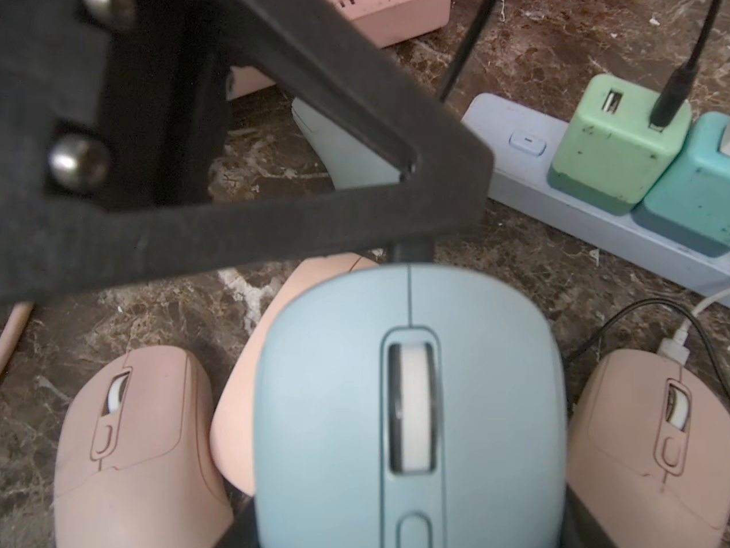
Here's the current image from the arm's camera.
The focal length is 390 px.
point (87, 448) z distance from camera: 17.0 centimetres
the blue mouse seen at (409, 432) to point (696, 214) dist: 15.6 centimetres
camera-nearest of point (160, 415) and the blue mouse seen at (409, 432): the blue mouse seen at (409, 432)
